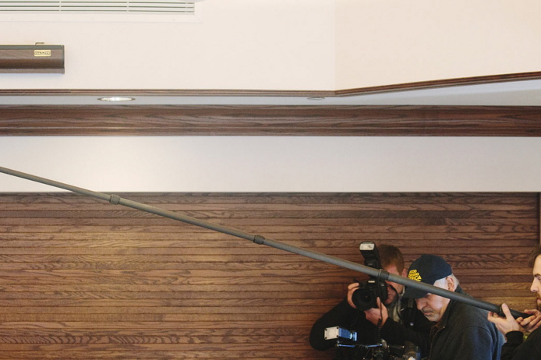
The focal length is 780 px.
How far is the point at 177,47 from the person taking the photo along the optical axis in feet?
11.9

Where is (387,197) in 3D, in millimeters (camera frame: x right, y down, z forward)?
(633, 96, 4291)

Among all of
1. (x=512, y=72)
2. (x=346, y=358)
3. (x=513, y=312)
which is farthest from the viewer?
(x=346, y=358)

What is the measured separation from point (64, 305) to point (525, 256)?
252 centimetres

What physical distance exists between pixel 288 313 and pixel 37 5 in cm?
203

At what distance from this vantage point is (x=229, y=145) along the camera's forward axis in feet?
13.6

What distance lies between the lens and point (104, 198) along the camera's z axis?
251 cm

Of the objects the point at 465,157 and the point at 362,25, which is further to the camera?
the point at 465,157

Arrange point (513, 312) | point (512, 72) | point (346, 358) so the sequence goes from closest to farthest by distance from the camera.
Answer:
point (513, 312)
point (512, 72)
point (346, 358)

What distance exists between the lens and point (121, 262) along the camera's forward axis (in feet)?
13.7

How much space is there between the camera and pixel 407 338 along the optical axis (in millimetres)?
3854

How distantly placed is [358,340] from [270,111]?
1.26 meters

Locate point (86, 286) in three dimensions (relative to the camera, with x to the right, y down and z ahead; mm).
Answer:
(-983, 570, 4140)

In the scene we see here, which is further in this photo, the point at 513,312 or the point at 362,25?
the point at 362,25

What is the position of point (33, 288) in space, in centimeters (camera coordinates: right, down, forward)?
(-127, 58, 413)

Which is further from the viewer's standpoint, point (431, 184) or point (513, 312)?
point (431, 184)

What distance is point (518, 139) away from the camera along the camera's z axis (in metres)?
4.26

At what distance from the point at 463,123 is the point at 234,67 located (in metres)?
1.33

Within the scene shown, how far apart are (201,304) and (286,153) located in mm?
931

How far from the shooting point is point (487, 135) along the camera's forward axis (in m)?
4.24

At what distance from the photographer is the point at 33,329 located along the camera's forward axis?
4112 mm

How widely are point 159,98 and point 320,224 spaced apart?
113 centimetres

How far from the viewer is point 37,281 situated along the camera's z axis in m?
4.13
